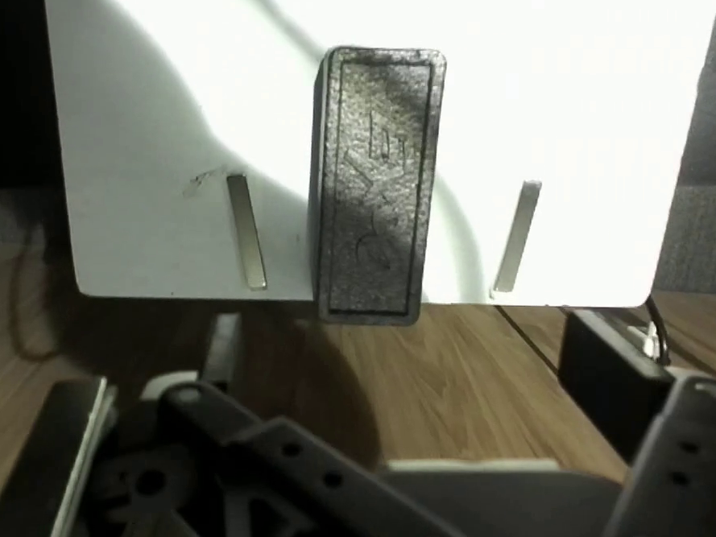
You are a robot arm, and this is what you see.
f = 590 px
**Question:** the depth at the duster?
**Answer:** 27.5 cm

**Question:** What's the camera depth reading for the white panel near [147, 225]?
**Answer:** 29.8 cm

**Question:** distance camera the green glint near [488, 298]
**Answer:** I don't see the green glint anywhere in the frame.

